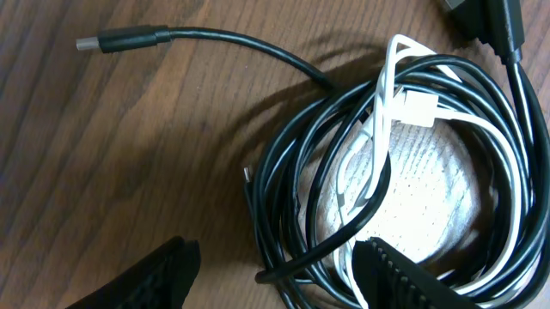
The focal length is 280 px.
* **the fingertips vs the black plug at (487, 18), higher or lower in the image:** lower
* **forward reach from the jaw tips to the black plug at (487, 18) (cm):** 6.4
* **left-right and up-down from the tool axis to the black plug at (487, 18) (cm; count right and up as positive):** [9.2, 7.3]
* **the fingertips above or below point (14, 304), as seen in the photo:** above
